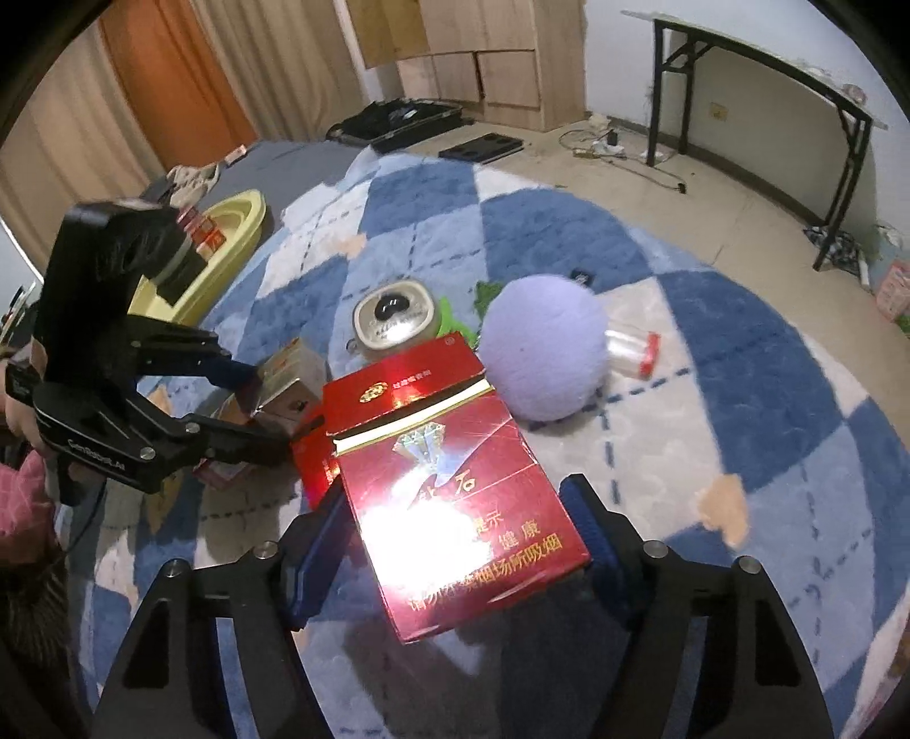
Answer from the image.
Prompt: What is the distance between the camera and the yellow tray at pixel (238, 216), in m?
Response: About 0.371 m.

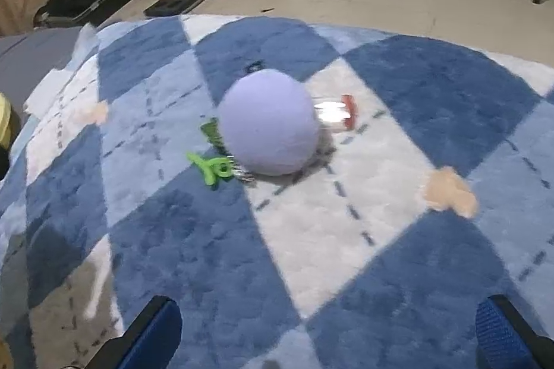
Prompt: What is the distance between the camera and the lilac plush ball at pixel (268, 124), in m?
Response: About 0.199 m.

